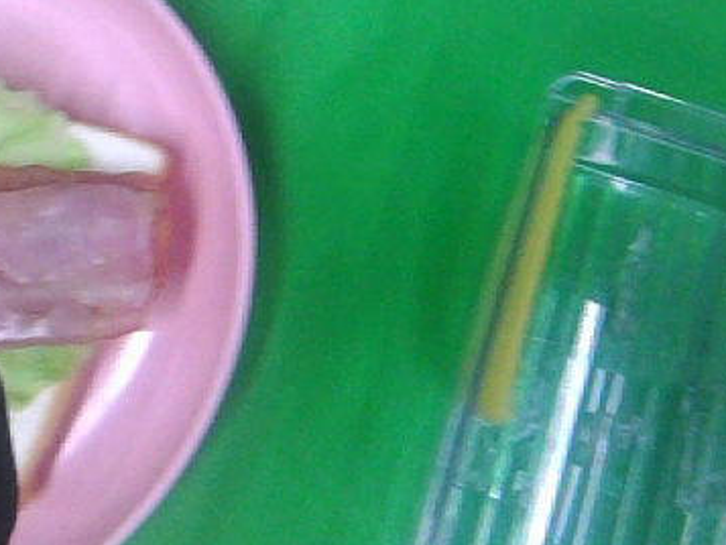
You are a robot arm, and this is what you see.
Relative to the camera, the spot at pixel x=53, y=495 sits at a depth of 0.306 m.
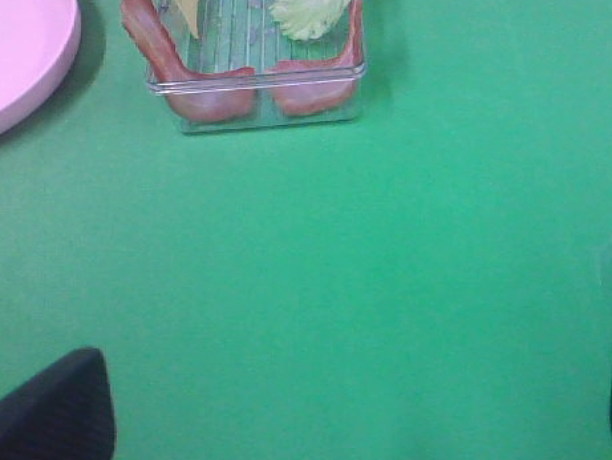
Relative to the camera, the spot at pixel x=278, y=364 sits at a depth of 0.348 m.
